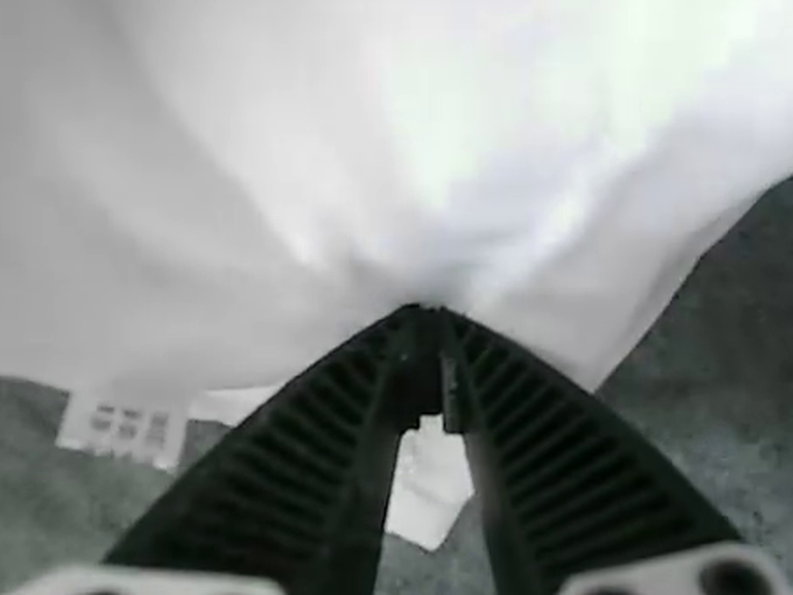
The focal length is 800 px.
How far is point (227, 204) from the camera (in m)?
0.10
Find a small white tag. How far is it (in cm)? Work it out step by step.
Position in the image: (146, 432)
Edge pixels: (65, 414), (184, 440)
Size in pixels = √((184 − 65)² + (440 − 414)²) = 122 px
Actual size ≈ 2.0 cm
Distance = focal length × actual size ÷ size in pixels = 800 × 2.0 ÷ 122 = 13.1 cm
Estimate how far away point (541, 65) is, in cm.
9.0
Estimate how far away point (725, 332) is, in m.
0.12
